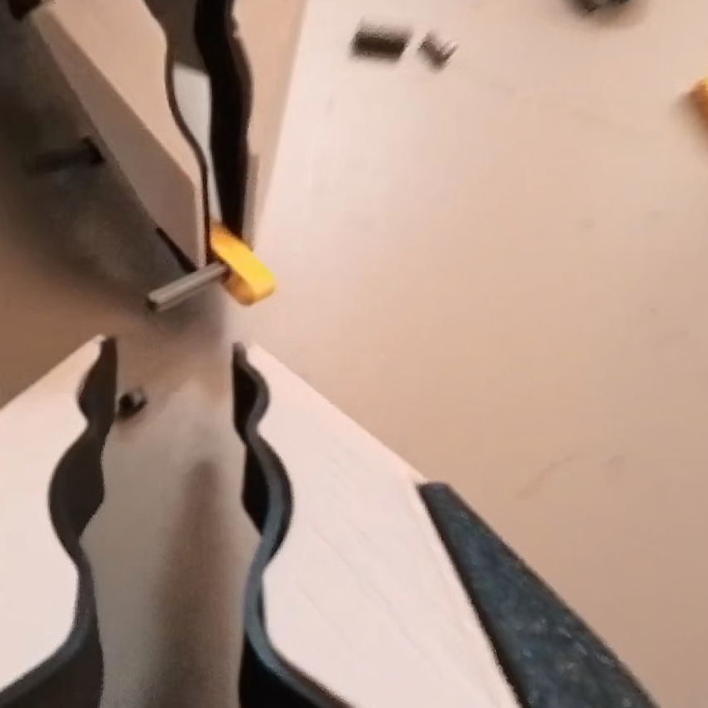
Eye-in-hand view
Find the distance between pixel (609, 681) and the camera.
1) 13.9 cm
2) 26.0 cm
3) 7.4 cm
3
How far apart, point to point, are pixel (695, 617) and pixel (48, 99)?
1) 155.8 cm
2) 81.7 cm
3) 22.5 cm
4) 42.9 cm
3
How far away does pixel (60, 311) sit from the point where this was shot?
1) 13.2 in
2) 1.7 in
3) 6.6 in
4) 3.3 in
3
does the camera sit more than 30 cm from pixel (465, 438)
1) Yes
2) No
2
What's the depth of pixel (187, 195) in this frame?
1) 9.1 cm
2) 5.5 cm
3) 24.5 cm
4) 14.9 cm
4
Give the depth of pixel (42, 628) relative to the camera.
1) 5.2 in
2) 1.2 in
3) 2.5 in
3
